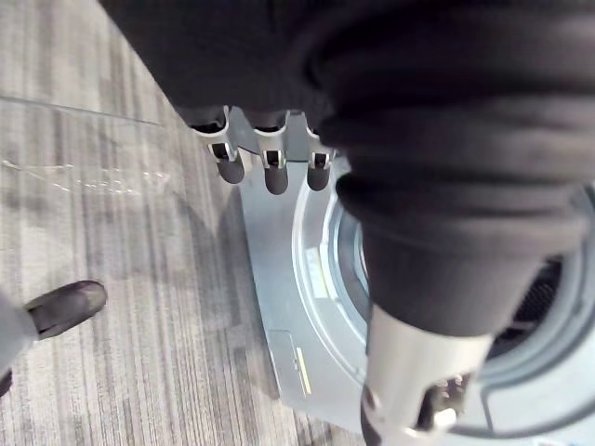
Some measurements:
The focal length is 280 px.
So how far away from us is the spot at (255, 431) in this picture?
24.2 inches

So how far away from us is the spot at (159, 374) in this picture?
20.9 inches

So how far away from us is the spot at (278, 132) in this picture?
5.2 inches

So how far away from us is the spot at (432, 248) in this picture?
1.8 inches

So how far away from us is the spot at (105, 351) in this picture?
19.3 inches

